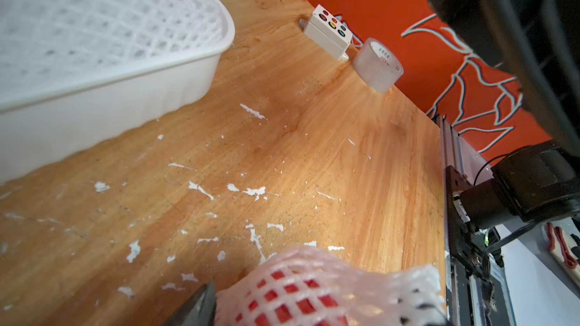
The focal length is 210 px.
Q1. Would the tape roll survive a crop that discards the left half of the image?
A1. Yes.

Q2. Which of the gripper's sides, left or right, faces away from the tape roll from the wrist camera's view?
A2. Left.

